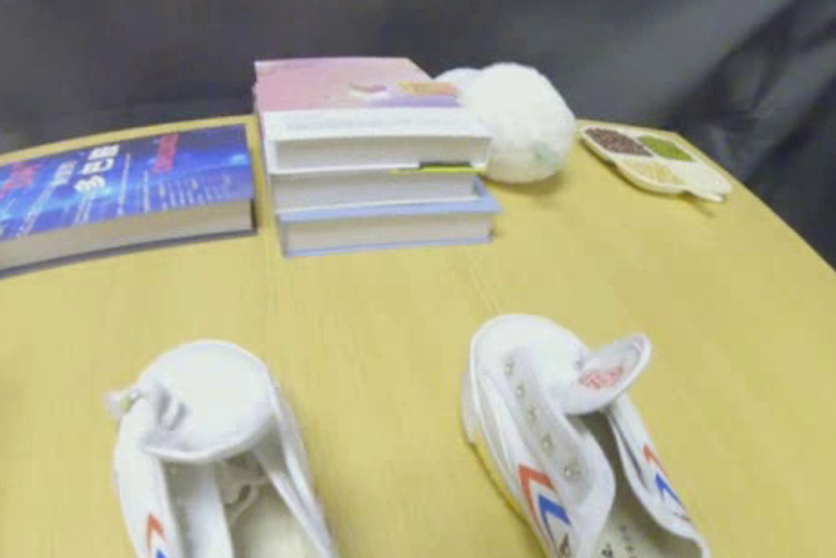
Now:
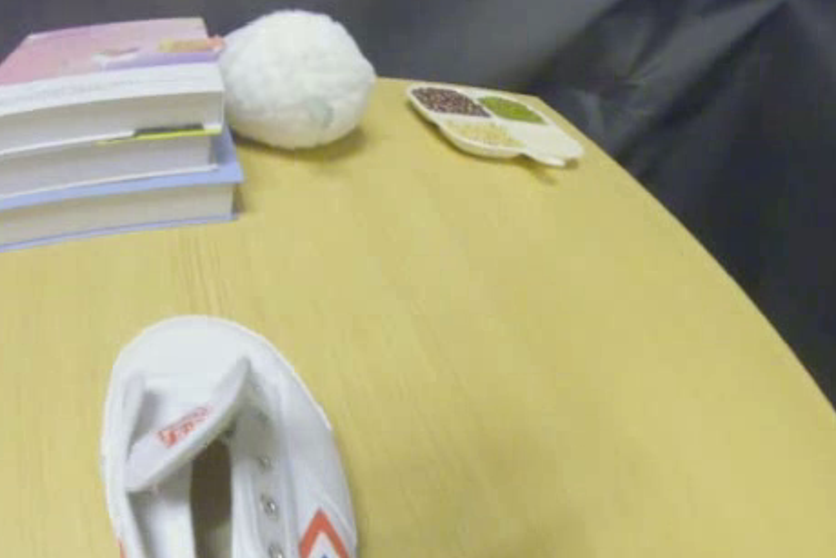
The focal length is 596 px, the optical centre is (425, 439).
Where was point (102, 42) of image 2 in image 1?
[340, 78]
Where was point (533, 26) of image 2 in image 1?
[671, 67]
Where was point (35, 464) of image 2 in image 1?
[387, 423]
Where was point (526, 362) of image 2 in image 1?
[728, 360]
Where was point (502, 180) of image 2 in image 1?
[673, 213]
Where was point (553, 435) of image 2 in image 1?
[755, 413]
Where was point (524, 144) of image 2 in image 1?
[686, 181]
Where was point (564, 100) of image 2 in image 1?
[698, 135]
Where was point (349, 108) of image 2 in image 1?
[563, 151]
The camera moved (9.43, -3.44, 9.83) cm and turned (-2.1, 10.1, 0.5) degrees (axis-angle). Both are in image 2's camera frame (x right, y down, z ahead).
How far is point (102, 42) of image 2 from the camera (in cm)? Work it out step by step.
In image 1: (340, 78)
Lens distortion: too large to triangulate
Depth by eye ≈ 30.3 cm
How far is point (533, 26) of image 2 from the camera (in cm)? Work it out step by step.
In image 1: (671, 67)
Lens distortion: too large to triangulate
Depth by eye ≈ 59.4 cm
